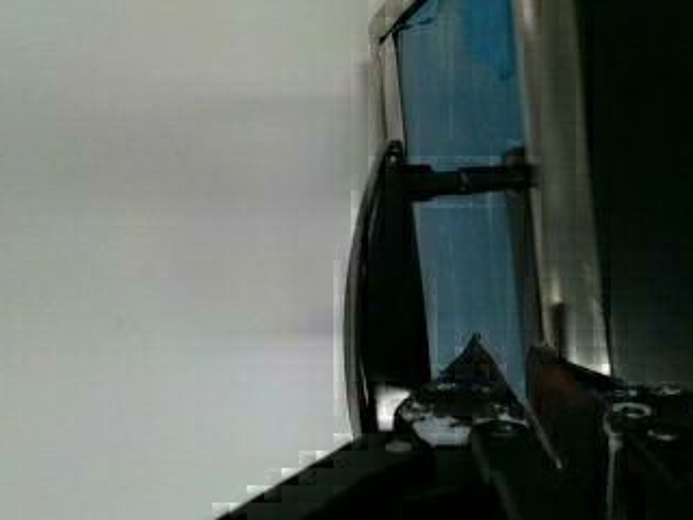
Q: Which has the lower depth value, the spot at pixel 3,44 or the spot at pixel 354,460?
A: the spot at pixel 354,460
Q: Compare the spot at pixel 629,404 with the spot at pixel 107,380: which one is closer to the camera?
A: the spot at pixel 629,404
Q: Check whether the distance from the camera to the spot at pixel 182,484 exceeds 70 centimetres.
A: nope
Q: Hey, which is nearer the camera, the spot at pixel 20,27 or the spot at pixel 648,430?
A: the spot at pixel 648,430
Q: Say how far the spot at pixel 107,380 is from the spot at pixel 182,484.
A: 7.7 centimetres
